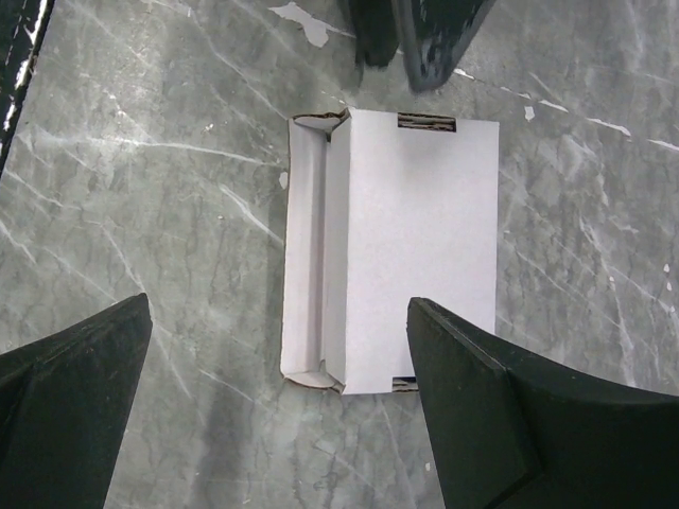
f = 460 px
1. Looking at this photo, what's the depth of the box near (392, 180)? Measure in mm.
213 mm
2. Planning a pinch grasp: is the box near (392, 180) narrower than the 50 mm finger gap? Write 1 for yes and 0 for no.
0
